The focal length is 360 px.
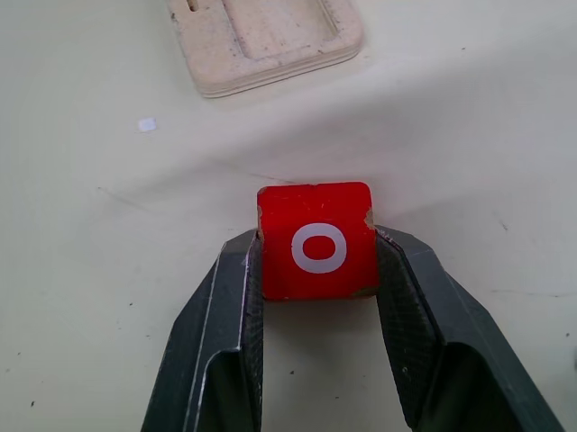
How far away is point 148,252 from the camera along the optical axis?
11.0 cm

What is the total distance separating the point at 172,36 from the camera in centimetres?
13.4

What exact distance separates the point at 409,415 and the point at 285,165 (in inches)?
3.07

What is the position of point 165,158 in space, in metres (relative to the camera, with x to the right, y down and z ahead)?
(-0.040, -0.019, 0.119)

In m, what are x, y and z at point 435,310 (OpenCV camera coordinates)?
(0.027, 0.017, 0.063)

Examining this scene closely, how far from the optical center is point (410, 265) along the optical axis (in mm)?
72

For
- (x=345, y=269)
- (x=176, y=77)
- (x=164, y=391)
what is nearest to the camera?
(x=164, y=391)

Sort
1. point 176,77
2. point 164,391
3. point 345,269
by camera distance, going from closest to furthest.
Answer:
point 164,391 → point 345,269 → point 176,77

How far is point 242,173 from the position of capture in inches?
4.63

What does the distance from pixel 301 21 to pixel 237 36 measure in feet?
0.08

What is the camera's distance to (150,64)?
0.13 m

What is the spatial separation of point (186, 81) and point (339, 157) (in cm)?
6.2

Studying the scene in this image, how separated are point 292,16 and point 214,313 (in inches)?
4.27

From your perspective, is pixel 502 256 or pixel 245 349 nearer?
pixel 245 349

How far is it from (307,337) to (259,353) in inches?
1.03

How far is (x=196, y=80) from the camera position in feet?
0.40

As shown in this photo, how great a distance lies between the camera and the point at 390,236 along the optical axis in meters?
0.09

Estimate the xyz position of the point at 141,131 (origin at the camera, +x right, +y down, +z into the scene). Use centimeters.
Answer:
(-4.9, -2.9, 12.2)

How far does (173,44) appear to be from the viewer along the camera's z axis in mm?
133

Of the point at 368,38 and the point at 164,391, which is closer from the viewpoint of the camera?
the point at 164,391

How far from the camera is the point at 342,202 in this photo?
0.10 m

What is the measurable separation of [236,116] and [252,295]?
72 millimetres

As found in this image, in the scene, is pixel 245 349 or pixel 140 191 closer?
pixel 245 349
